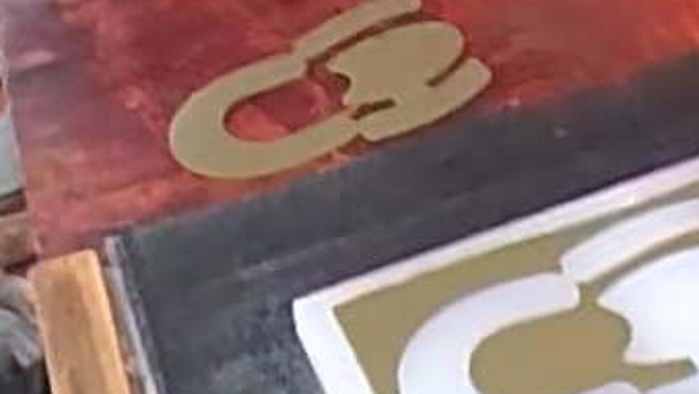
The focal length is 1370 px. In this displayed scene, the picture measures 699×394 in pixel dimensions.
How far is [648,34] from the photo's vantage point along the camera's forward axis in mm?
774

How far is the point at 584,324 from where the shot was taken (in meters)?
0.587

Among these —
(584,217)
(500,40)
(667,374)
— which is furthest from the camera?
(500,40)

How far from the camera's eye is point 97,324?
633 mm

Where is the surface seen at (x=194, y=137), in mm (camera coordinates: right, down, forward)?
(-84, -32, 751)

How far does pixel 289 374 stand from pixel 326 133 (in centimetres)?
16.9

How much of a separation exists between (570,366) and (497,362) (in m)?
0.030

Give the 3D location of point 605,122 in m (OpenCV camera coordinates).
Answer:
(0.133, -0.039, 0.710)

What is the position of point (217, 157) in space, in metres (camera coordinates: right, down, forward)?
(-0.071, -0.021, 0.743)

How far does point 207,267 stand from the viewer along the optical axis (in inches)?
26.37

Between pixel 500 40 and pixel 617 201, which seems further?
pixel 500 40

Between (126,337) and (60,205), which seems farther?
(60,205)

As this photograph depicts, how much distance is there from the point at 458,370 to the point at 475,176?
149mm

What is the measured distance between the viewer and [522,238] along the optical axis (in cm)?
62.4

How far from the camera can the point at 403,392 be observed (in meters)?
0.572

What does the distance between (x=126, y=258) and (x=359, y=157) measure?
0.134 m

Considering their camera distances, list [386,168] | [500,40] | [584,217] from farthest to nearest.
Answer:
[500,40]
[386,168]
[584,217]

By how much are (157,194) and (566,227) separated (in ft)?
0.731

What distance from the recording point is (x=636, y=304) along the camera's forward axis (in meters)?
0.588

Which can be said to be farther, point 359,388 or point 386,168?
point 386,168

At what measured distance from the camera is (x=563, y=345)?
580 mm

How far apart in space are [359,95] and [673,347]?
25.7 centimetres

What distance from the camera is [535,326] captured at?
0.588 m
